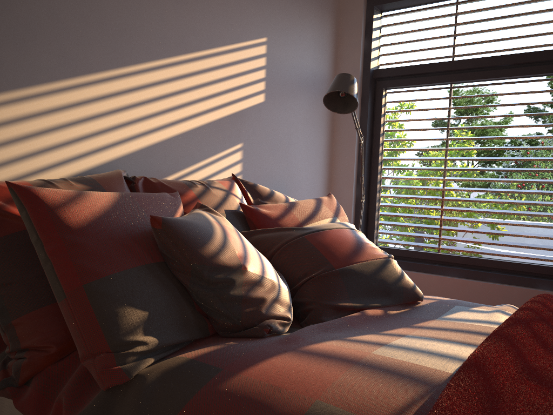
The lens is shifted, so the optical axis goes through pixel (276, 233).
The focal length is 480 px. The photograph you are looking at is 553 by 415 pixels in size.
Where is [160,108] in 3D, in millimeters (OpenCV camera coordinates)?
(-551, -594, 2276)

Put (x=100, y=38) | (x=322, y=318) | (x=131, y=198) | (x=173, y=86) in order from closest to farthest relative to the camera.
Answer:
(x=131, y=198), (x=322, y=318), (x=100, y=38), (x=173, y=86)

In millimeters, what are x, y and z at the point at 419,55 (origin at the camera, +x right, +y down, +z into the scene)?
(1020, -1268, 3401)

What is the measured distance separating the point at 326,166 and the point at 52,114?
84.4 inches

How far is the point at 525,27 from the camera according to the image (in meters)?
3.01

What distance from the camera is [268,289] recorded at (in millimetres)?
1572

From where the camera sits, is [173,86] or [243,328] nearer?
[243,328]

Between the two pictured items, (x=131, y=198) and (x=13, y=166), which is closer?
(x=131, y=198)

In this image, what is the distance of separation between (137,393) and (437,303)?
1314 mm

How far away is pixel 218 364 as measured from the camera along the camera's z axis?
1249 mm

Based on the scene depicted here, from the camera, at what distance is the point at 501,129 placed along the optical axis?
312 cm

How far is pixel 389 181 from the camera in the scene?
3.59 m

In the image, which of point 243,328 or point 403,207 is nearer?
point 243,328

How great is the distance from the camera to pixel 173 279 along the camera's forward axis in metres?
1.48

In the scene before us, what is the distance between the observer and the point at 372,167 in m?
3.62

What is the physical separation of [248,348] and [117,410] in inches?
14.4

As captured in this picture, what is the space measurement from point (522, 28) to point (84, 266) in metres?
3.03

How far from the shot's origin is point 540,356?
3.82 ft

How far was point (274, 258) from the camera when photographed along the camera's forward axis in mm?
1945

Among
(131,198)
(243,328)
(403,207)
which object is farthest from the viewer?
(403,207)

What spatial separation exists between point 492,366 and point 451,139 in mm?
2559

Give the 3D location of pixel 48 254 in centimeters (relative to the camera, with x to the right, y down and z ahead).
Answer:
(-61, 5, 128)

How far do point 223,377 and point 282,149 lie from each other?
2138 millimetres
